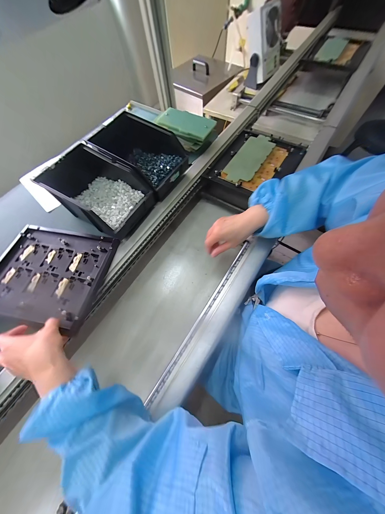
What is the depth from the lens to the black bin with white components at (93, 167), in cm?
44.5
